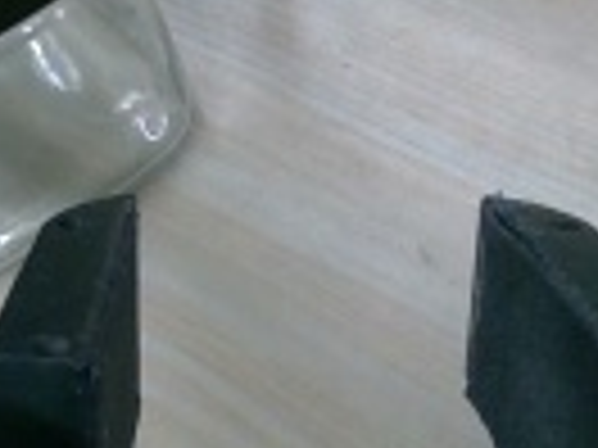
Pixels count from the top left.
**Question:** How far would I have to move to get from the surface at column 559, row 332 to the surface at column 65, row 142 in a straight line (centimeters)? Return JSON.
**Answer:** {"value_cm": 11.1}

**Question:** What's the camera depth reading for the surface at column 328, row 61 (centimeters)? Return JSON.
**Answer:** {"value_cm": 21.1}

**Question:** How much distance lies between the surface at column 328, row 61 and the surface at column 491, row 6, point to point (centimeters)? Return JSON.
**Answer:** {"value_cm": 3.6}

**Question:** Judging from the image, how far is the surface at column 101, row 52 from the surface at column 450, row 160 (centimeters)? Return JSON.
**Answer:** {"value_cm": 7.5}

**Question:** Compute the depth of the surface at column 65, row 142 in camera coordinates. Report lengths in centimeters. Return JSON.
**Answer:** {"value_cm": 17.2}

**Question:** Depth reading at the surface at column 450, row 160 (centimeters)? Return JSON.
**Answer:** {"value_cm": 19.9}

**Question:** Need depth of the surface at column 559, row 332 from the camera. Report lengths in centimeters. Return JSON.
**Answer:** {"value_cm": 8.3}

